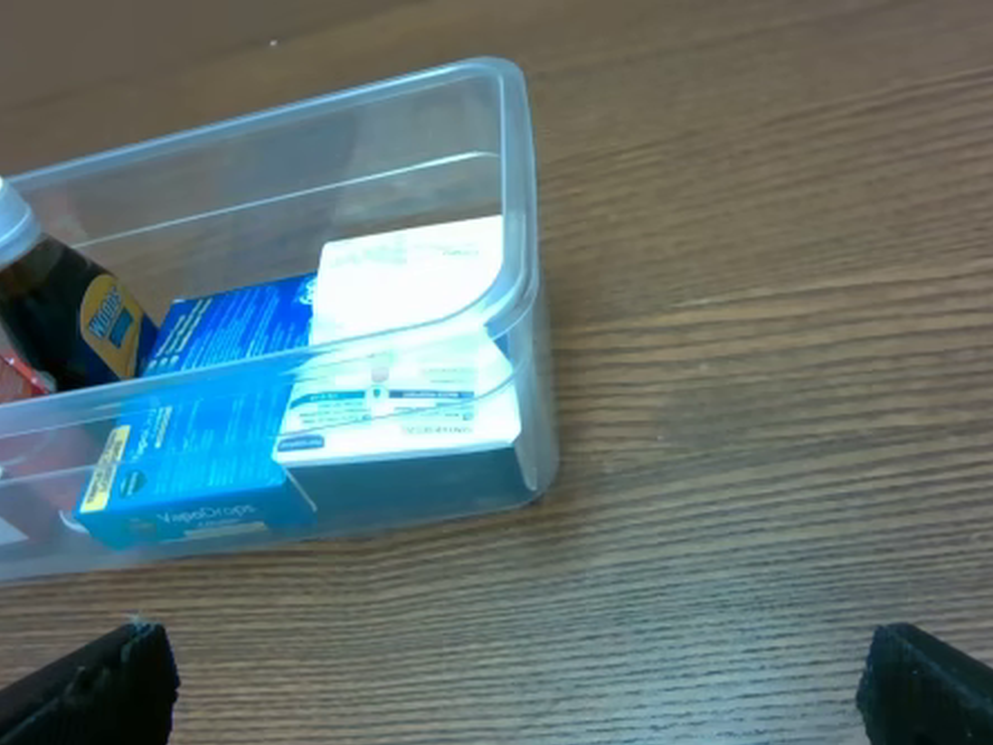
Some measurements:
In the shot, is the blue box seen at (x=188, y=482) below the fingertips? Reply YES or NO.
NO.
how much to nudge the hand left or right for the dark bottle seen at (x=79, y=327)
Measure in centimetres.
About 16 centimetres left, I think.
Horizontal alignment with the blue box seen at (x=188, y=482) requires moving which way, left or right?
Left.
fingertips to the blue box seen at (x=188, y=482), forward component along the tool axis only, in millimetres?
139 millimetres.
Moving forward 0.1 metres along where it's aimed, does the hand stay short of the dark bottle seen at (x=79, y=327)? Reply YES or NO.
YES
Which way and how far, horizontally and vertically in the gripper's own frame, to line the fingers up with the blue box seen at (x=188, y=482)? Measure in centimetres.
Shift 11 centimetres left and 6 centimetres down.
